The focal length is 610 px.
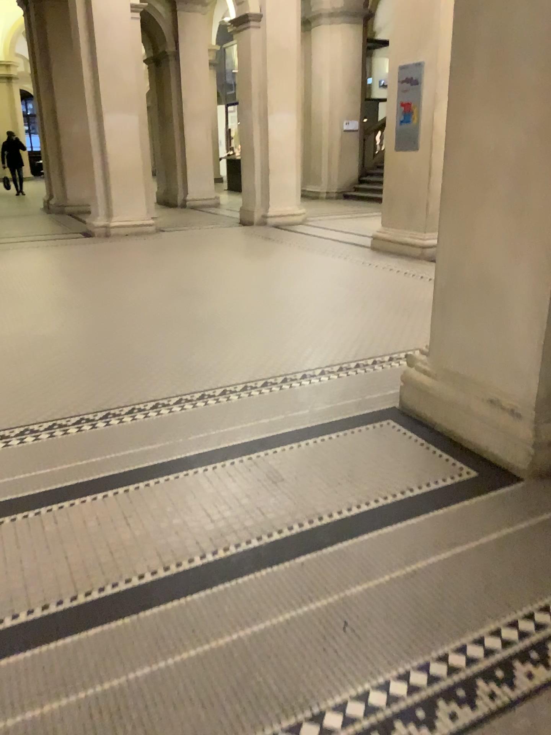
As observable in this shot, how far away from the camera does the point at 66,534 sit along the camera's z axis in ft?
6.81

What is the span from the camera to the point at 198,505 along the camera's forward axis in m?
2.25

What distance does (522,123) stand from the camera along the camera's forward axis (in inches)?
86.9

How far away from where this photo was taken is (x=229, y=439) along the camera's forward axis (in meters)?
2.77

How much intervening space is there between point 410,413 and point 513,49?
1.61 metres

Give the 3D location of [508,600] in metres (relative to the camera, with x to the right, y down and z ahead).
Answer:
(0.67, 0.69, 1.76)

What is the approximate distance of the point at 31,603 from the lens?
1760 millimetres

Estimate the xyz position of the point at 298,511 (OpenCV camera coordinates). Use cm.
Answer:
(9, 55, 221)

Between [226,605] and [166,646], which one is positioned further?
[226,605]

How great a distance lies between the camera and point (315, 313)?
4766mm

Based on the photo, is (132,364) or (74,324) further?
(74,324)

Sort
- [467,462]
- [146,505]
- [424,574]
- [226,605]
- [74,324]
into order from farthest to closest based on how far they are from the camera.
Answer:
[74,324]
[467,462]
[146,505]
[424,574]
[226,605]

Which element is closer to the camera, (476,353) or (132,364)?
(476,353)

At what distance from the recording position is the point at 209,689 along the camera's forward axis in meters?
1.47

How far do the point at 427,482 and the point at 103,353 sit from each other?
2.34 m

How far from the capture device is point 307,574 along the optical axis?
6.15ft

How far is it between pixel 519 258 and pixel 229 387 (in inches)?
65.4

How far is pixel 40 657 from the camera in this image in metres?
1.57

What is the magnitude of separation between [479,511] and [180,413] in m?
1.50

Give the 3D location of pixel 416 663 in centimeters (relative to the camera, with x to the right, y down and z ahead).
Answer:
(36, 77, 155)

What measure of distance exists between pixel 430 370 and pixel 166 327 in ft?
7.19

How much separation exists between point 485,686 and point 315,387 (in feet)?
6.55

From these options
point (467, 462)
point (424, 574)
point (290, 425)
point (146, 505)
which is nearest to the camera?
point (424, 574)
